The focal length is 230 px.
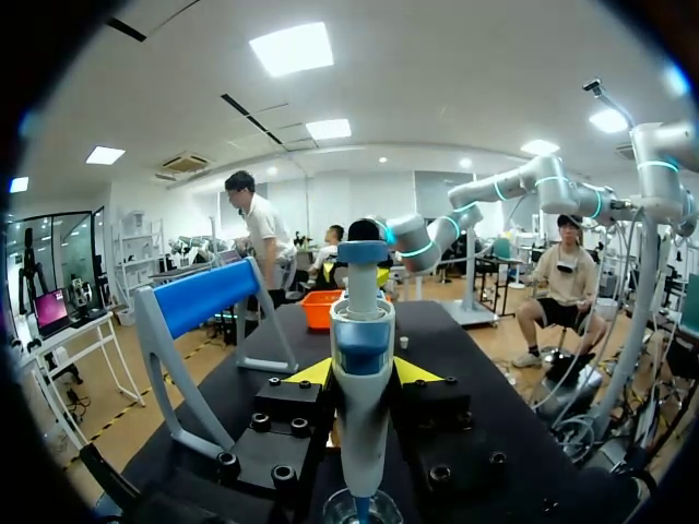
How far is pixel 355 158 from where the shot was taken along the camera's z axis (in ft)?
13.82

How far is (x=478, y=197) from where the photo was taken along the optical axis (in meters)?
0.78

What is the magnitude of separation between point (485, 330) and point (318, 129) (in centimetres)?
337.3

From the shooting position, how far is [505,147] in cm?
325.6

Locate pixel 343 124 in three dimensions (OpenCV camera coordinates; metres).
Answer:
(-0.229, -2.060, 2.757)

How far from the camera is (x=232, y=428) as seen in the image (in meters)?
0.30

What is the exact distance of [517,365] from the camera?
145.5 cm

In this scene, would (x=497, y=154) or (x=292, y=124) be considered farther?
(x=497, y=154)

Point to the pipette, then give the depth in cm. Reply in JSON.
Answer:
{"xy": [360, 361], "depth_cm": 8.0}

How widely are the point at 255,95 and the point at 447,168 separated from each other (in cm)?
455.5

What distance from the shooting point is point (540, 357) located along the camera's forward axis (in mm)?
1366

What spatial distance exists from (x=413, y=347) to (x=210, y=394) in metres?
0.52

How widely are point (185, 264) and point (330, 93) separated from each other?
10.526 feet

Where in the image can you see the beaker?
[384,507]

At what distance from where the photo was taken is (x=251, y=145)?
10.109 ft

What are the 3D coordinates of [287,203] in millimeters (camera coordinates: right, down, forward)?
(-1808, -1735, 5447)

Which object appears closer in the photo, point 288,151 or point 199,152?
point 199,152

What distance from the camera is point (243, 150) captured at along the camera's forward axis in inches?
124.74

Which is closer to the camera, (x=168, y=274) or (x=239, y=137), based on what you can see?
(x=168, y=274)
